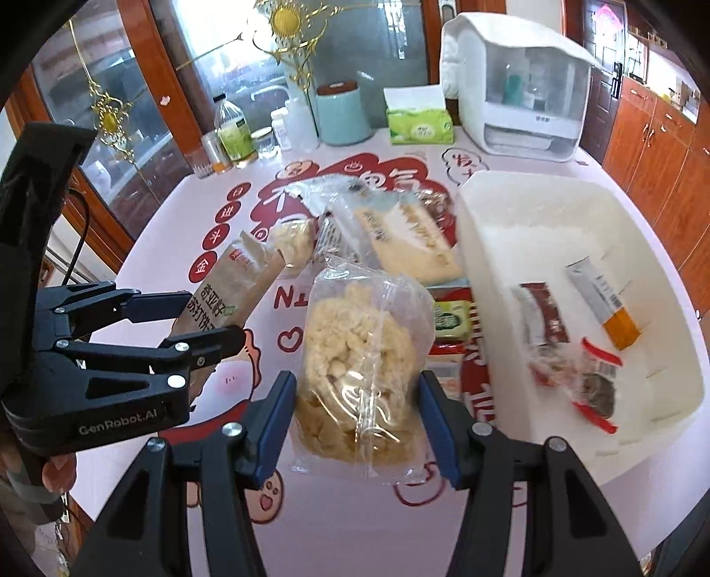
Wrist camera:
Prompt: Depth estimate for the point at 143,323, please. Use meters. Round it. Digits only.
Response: 0.34

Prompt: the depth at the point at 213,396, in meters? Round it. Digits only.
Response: 0.26

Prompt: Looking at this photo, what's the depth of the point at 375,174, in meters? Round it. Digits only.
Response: 0.42

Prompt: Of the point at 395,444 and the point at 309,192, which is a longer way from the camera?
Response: point at 309,192

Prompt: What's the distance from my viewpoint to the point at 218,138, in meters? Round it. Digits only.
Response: 0.49

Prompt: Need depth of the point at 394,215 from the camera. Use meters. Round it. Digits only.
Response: 0.27

